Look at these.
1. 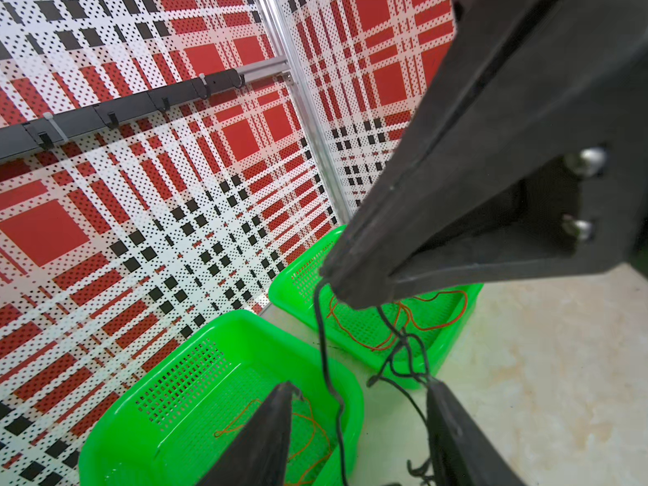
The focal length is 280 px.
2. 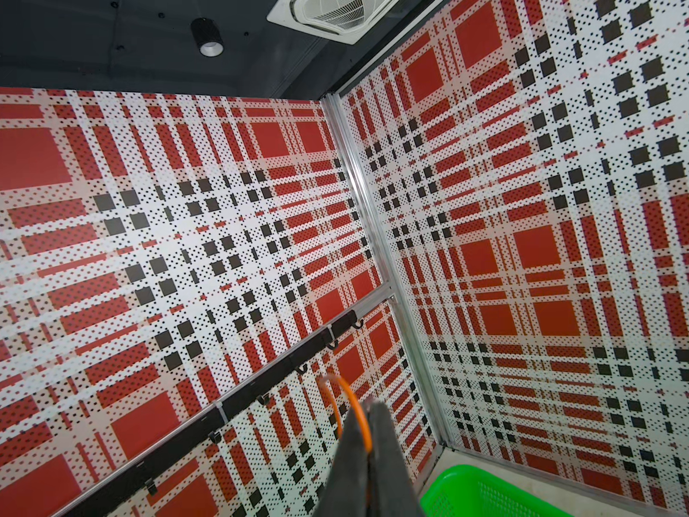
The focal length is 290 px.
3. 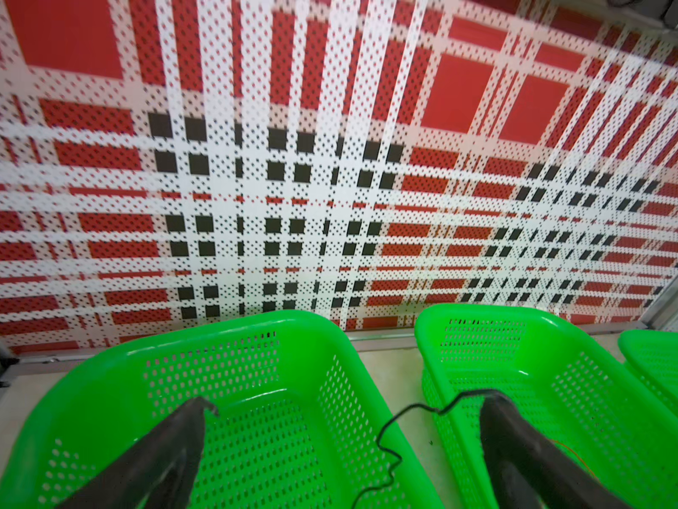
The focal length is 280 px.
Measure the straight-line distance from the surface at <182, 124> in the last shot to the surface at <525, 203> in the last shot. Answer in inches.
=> 18.8 in
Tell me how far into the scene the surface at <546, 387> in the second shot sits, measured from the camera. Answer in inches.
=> 23.7 in
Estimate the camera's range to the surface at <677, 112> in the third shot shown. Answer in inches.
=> 15.9 in
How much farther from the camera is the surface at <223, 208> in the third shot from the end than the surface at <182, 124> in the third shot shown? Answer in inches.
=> 14.8 in
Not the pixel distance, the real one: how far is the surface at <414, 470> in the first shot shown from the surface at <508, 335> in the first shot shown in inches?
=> 8.7 in
